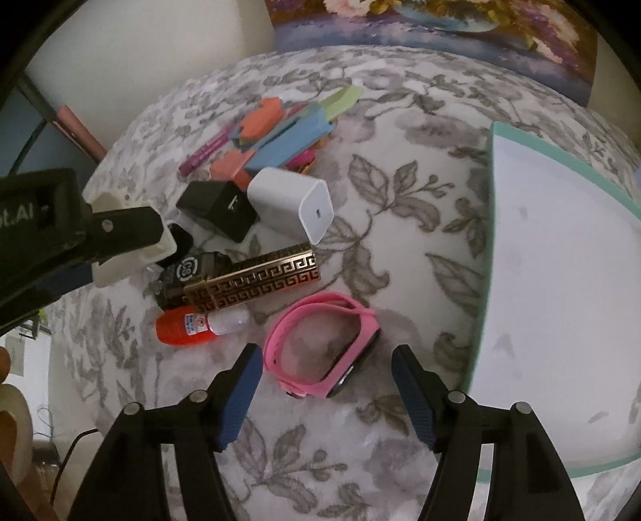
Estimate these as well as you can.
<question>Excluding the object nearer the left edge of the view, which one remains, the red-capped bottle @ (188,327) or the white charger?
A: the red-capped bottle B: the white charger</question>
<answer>B</answer>
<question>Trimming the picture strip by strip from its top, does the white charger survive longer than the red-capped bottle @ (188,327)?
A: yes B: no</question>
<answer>B</answer>
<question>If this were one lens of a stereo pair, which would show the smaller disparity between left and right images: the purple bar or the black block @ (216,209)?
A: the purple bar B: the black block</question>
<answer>A</answer>
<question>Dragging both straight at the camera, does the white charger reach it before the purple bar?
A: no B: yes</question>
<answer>B</answer>
